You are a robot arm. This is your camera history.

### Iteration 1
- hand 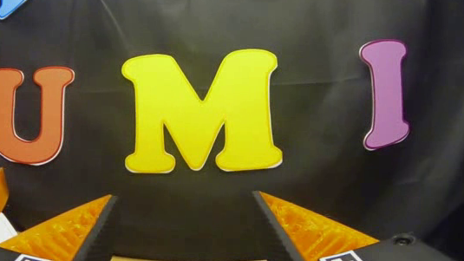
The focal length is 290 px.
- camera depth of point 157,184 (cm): 60.3

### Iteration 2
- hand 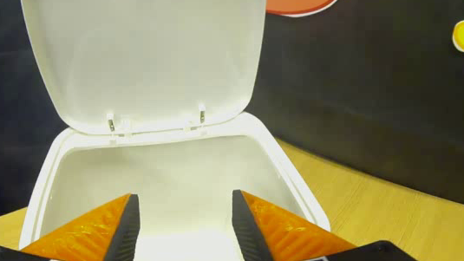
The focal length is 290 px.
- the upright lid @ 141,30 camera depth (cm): 19.3
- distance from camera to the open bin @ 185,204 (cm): 36.0

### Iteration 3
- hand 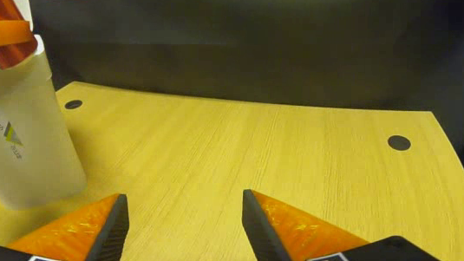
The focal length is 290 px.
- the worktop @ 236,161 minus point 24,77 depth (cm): 26.8
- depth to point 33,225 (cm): 36.0
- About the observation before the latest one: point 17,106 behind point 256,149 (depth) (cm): 37.9
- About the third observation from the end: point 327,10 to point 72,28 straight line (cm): 67.3
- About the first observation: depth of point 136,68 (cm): 58.0
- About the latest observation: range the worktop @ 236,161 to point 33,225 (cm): 39.6
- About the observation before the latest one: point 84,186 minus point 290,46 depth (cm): -20.2
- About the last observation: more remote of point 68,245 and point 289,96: point 289,96
